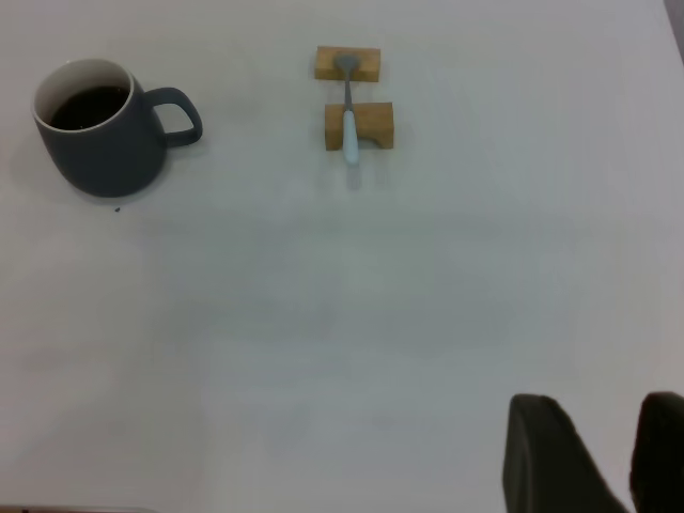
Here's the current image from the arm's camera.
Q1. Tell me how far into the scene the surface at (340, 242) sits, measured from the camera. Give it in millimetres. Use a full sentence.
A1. The distance between the lens and the surface at (340, 242) is 558 mm.

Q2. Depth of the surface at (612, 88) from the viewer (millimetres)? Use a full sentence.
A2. Along the camera's viewing axis, the surface at (612, 88) is 638 mm out.

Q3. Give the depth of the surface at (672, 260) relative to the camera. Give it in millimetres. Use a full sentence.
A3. Along the camera's viewing axis, the surface at (672, 260) is 551 mm out.

